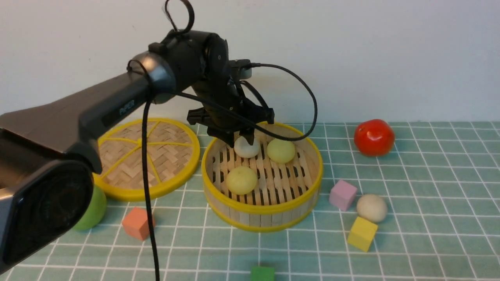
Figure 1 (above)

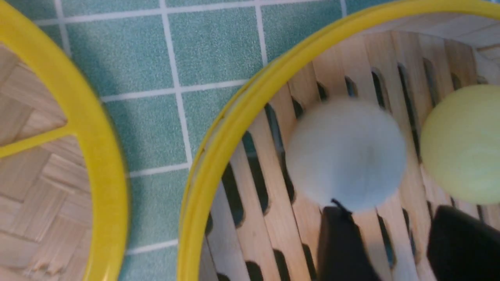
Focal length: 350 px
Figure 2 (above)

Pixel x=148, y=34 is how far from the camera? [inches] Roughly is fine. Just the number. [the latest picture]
7
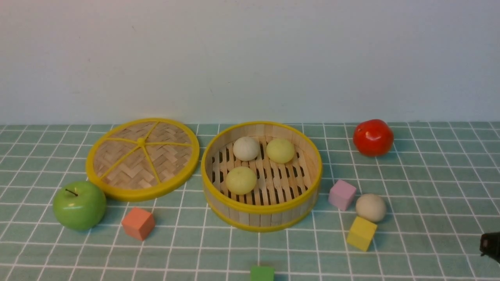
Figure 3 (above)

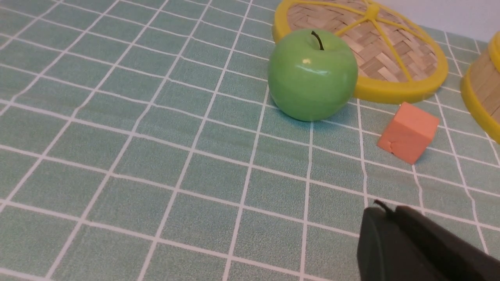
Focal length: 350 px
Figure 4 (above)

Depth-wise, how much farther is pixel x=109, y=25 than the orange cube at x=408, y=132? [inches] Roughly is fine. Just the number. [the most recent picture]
3
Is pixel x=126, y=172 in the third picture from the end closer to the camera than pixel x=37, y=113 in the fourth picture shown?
yes
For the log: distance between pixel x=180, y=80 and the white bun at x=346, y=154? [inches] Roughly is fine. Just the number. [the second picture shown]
4
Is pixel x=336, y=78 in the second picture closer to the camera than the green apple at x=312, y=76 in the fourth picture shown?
yes
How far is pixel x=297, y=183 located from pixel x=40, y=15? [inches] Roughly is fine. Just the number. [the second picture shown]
6
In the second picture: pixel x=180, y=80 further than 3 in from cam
yes
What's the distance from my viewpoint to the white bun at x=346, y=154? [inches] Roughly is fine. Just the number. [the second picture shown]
6
